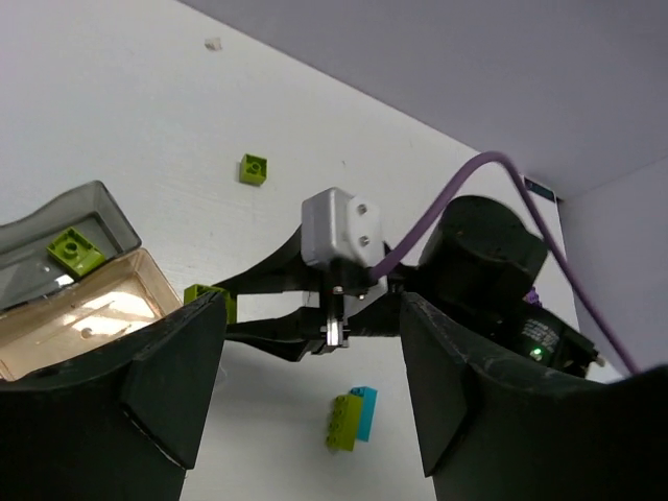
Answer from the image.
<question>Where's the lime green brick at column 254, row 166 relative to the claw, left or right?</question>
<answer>left</answer>
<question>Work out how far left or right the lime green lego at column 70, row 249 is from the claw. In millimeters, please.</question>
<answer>left: 263 millimeters</answer>
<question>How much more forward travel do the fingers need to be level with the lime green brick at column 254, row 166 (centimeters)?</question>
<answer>approx. 36.8 centimeters</answer>
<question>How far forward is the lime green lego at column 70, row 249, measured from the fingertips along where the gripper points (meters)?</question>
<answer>approx. 0.189 meters</answer>
